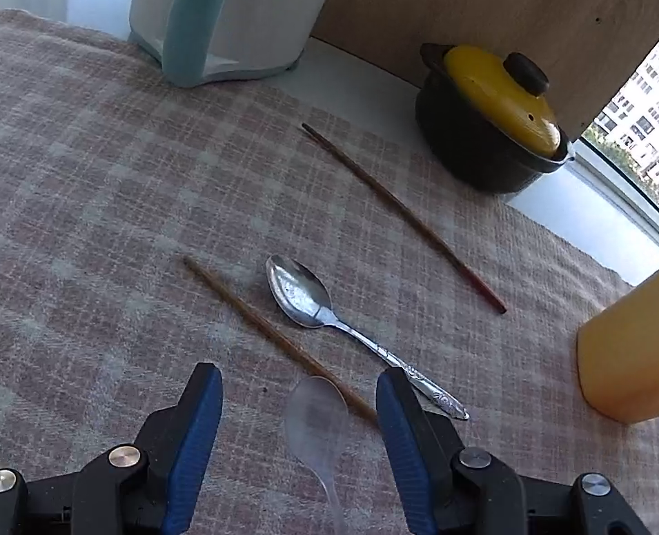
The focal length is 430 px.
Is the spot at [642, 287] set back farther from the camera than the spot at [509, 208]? No.
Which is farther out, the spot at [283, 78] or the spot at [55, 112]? The spot at [283, 78].
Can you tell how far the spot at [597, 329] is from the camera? 13 inches.
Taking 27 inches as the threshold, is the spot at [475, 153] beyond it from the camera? No.
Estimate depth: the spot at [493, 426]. 11 inches.
